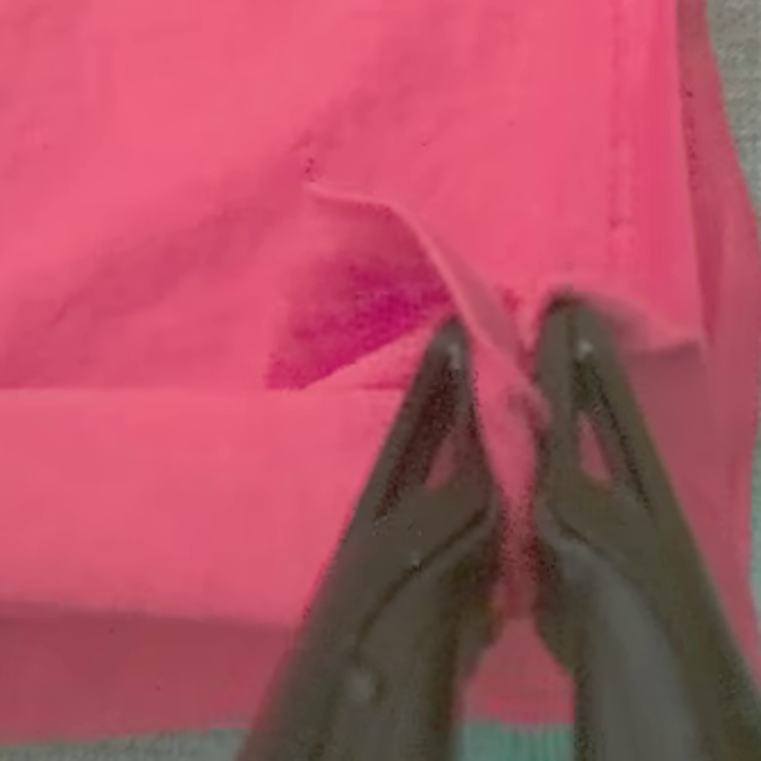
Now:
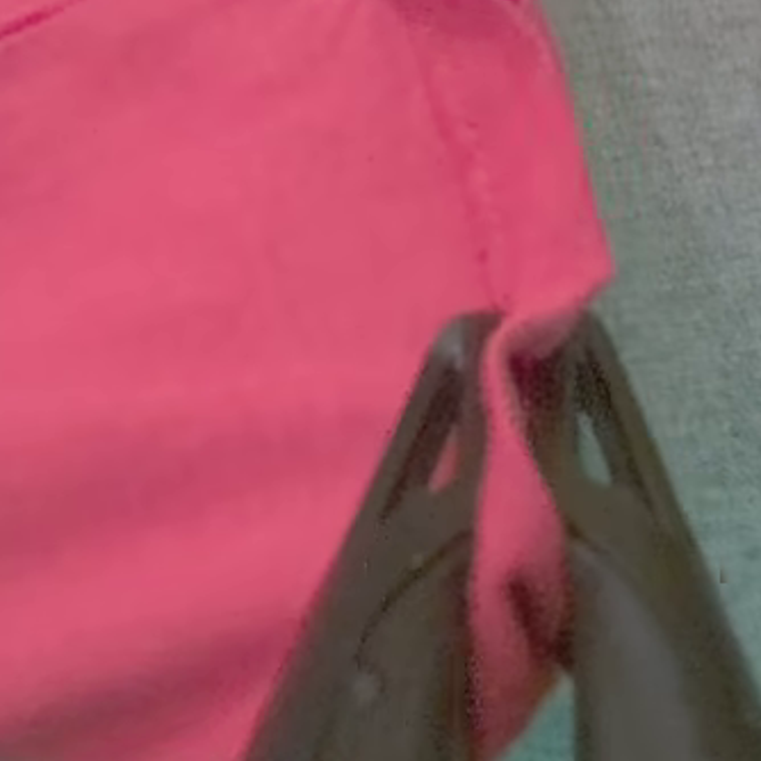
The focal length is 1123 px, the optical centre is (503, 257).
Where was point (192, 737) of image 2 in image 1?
out of view
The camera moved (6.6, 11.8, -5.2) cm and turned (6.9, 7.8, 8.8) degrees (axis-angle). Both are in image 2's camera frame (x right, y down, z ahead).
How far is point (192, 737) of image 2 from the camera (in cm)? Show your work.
Match in image 1: out of view, so can't triangulate
Depth by eye ≈ 12.5 cm
